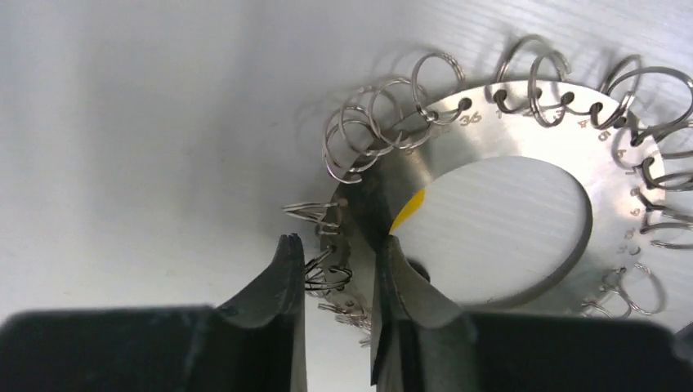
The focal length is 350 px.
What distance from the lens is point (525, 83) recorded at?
11.7cm

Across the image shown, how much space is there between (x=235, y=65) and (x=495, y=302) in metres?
0.160

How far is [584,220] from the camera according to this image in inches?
5.82

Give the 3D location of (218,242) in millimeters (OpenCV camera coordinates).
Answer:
(-58, 19, 159)

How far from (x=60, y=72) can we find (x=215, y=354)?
12.6 centimetres

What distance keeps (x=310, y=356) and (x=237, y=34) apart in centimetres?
17.4

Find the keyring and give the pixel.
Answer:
(523, 122)

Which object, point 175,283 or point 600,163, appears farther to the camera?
point 175,283

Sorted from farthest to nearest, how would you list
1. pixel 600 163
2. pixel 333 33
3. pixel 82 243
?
pixel 82 243
pixel 600 163
pixel 333 33

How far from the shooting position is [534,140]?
0.419ft

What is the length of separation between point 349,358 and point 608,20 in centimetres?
19.6

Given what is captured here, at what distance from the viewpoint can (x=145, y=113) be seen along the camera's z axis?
126mm

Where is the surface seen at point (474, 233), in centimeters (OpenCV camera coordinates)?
(5.5, 1.5, 15.3)

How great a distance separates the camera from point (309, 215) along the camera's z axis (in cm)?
14.8

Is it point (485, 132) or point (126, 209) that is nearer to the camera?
point (485, 132)

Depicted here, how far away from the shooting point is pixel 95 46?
0.372 ft

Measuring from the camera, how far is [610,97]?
0.119 m

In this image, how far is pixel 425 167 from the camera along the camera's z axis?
5.29 inches
